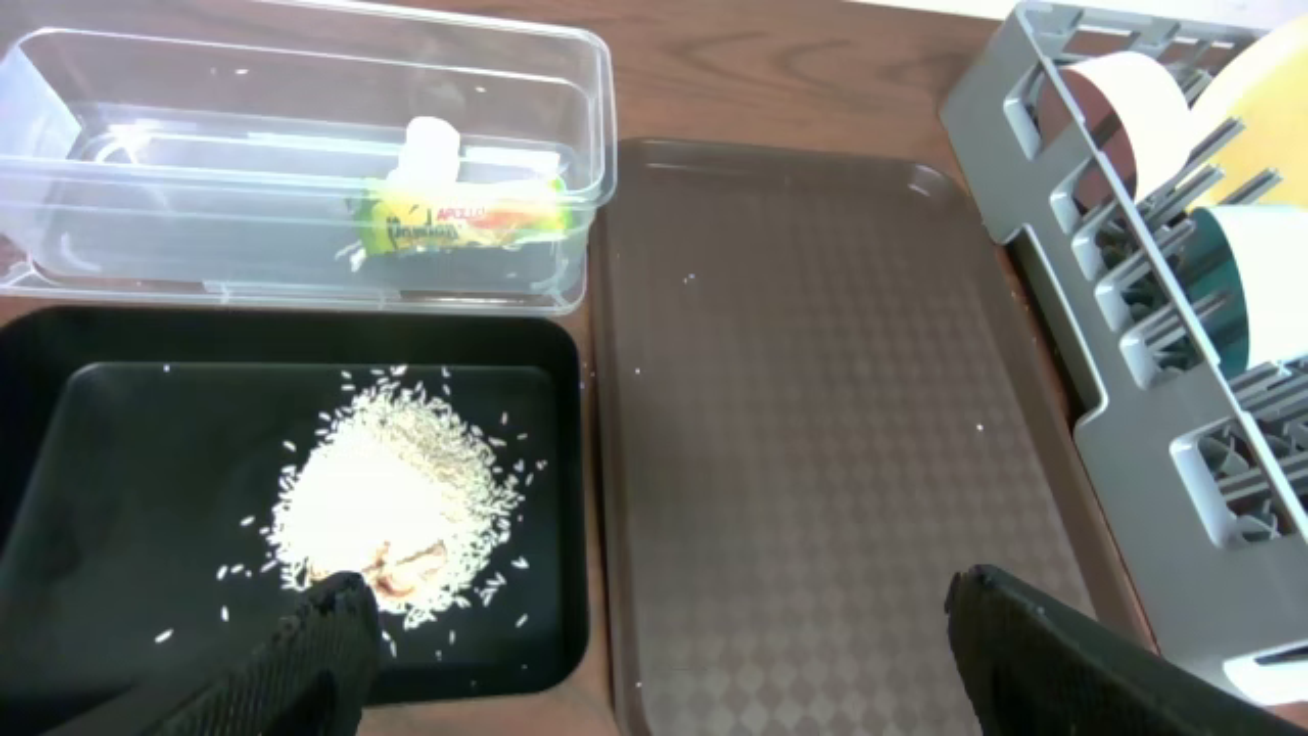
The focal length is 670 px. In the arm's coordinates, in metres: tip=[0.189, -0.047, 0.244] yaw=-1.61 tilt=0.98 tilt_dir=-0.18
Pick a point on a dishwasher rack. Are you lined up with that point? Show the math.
Dishwasher rack: pixel (1192, 438)
Spot straight below the gripper: (544, 697)
Gap right in the picture ≈ 0.346 m
Gap up in the picture ≈ 0.134 m
Picture right, in the arm's axes = (cos(yaw), sin(yaw)) = (cos(-1.61), sin(-1.61)) = (-0.039, -0.999)
Picture up, in the arm's axes = (-sin(yaw), cos(yaw)) = (0.999, -0.039)
Move = gap right × picture right + gap up × picture up = 0.346 × (-0.039, -0.999) + 0.134 × (0.999, -0.039) = (0.120, -0.351) m
Goal = tip + move = (0.189, -0.047) + (0.120, -0.351) = (0.309, -0.398) m
Distance to move = √(0.120² + (-0.351)²) = 0.371 m
Lined up (within 0.02 m)? 0.371 ≥ 0.02, so no
